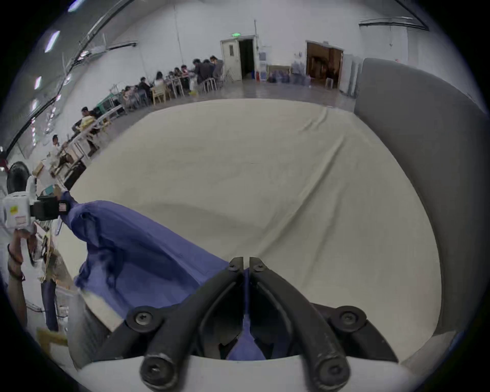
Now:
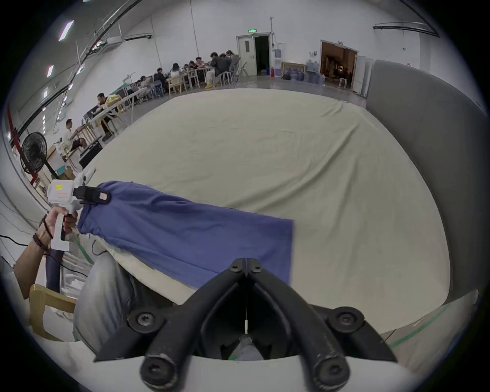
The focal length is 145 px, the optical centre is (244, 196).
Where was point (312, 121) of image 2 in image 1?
[287, 141]
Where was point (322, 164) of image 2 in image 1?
[291, 213]
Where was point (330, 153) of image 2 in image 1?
[305, 192]
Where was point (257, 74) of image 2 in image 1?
[242, 78]
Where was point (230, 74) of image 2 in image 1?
[213, 80]
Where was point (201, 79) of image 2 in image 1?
[186, 86]
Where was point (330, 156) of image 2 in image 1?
[303, 197]
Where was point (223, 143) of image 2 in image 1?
[178, 186]
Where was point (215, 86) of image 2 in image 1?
[199, 94]
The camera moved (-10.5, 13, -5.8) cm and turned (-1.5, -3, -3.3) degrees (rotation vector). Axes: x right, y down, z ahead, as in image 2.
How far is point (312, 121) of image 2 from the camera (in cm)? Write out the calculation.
In image 1: (287, 141)
Lens distortion: too large to triangulate
Depth by eye: about 57.3 cm
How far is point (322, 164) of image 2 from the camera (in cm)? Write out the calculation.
In image 1: (291, 213)
Lens distortion: too large to triangulate
Depth by eye: about 38.1 cm
